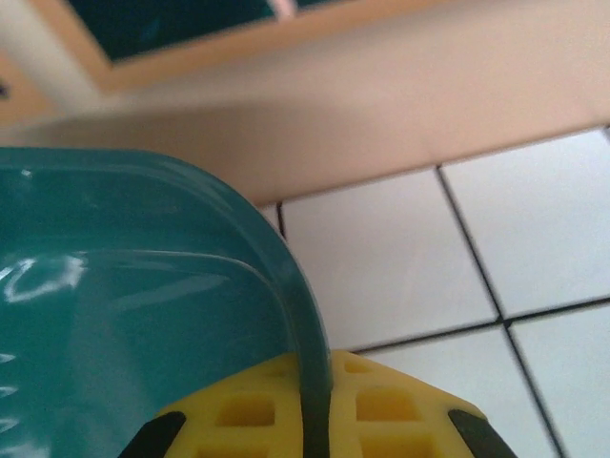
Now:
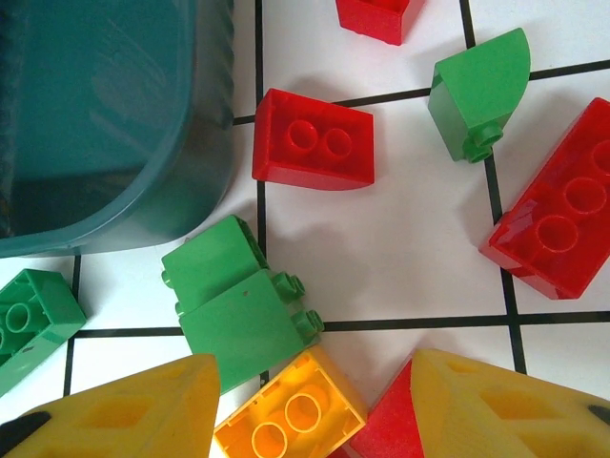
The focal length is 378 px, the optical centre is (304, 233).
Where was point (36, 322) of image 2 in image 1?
out of view
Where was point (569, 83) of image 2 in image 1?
out of view
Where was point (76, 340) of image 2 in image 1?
out of view
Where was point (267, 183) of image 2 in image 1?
out of view
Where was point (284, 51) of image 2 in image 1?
out of view
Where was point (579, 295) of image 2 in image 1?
out of view
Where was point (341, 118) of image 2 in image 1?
out of view
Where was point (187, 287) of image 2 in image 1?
out of view
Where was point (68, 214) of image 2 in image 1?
out of view
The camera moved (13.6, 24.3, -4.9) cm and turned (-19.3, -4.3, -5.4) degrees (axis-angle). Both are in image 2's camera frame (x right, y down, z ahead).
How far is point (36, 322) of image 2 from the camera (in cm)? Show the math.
Same point in image 1: out of view, so can't triangulate
Depth ≈ 16.6 cm
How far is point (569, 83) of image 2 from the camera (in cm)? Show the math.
Same point in image 1: out of view, so can't triangulate
Depth ≈ 15.4 cm
